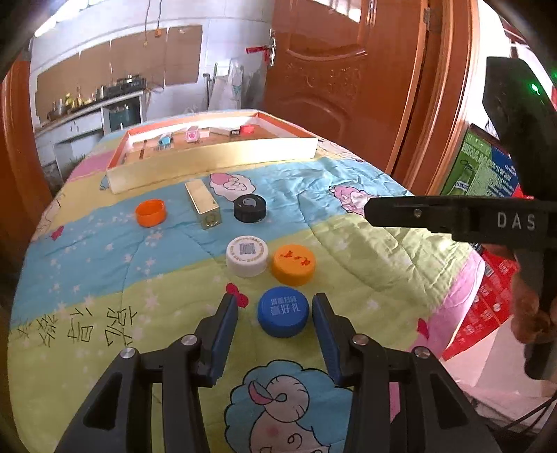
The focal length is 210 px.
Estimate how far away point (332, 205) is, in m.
0.218
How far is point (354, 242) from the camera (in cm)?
17.8
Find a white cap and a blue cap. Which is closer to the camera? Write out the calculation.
White cap: at (246, 252), depth ≈ 14.3 cm
Blue cap: at (283, 308), depth ≈ 11.4 cm
Comparison: 11.4 < 14.3
Closer: blue cap
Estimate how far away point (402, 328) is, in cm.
12.0
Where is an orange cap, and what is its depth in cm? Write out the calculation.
Location: (292, 266)
Opposite edges: (272, 262), (315, 268)
Apparent span = √((315 − 272)² + (268 − 262)²) = 43 px
True span ≈ 2.9 cm
Distance from the camera = focal length × true span ÷ apparent span = 210 × 2.9 ÷ 43 = 14.2 cm
